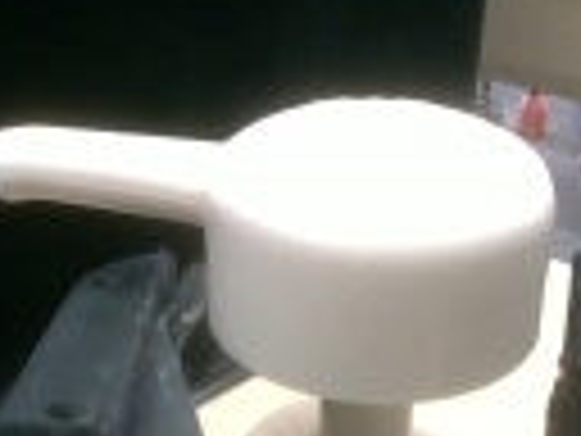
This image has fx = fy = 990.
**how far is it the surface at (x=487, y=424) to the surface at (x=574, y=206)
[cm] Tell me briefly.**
Best guess: 176cm.

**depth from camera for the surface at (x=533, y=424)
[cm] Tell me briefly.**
Somewhere near 44cm.

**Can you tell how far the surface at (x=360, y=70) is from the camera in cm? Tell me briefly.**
Approximately 148cm.

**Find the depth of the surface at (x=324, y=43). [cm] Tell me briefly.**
Roughly 143cm.

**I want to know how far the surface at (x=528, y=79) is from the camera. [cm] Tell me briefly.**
Its depth is about 185cm.

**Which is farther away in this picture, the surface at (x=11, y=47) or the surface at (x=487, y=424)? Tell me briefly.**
The surface at (x=11, y=47) lies farther out.

